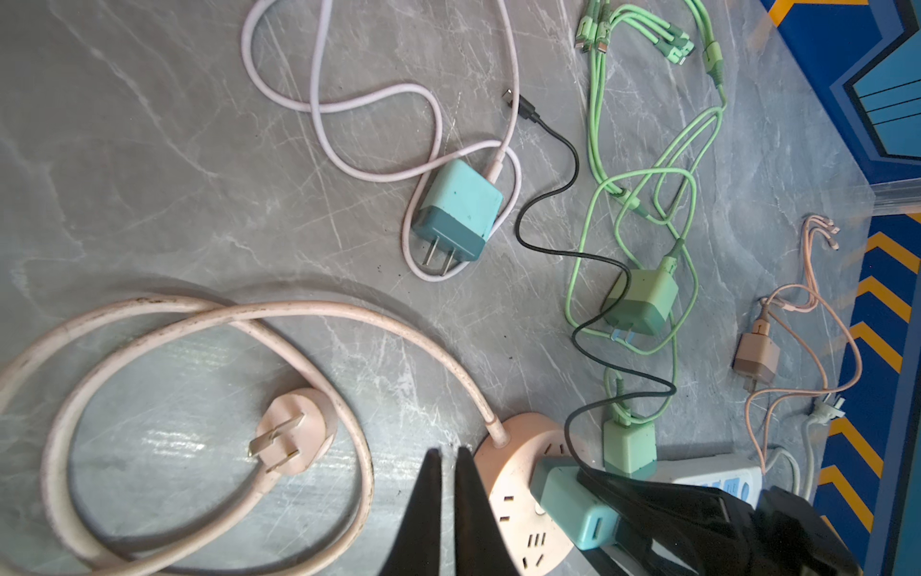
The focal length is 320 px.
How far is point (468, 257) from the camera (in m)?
0.197
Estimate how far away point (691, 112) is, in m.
0.323
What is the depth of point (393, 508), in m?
0.209
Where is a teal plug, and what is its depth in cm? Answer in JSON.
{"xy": [458, 210], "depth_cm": 18.7}
